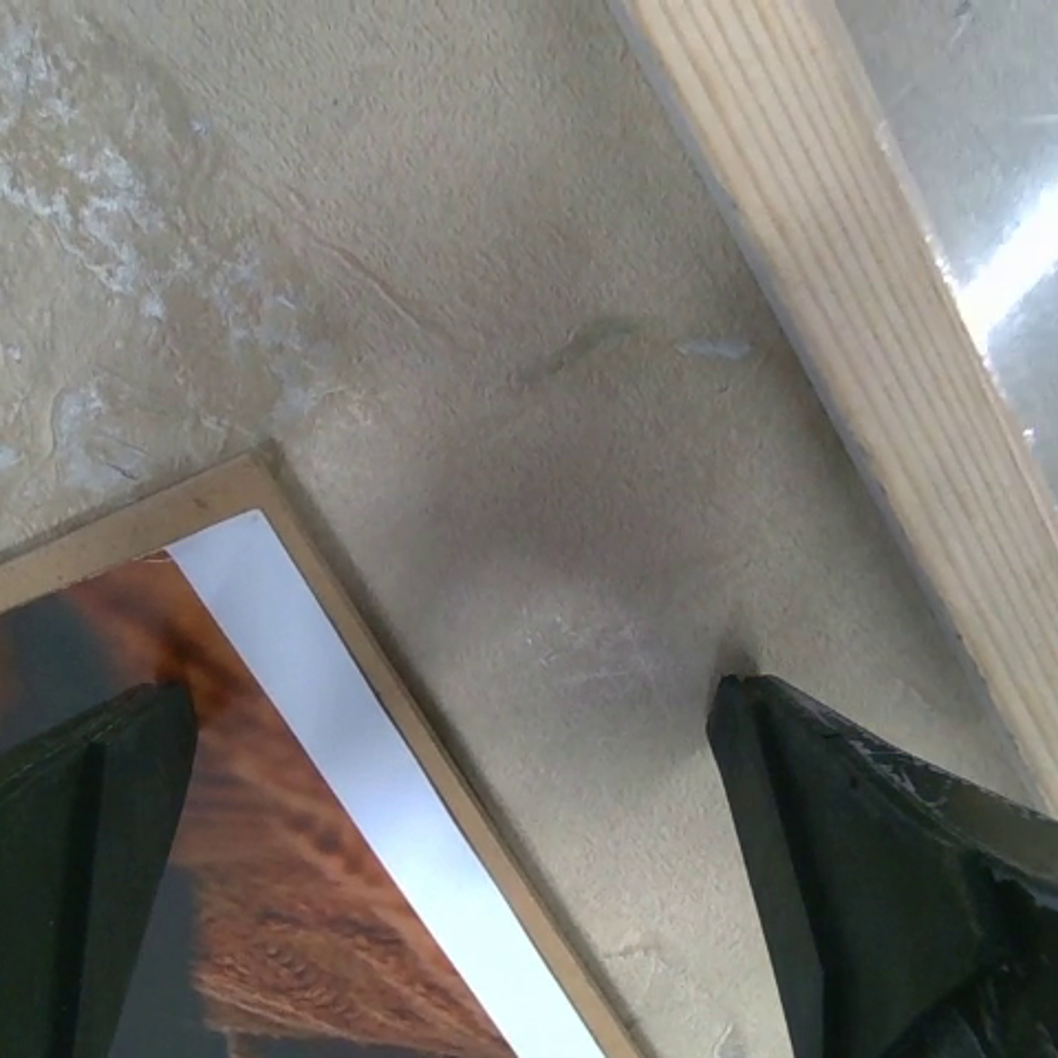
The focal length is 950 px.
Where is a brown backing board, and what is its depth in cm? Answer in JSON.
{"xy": [750, 60], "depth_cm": 10.6}
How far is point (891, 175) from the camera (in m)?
0.113
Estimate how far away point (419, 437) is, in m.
0.133
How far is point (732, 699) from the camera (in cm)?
14.5
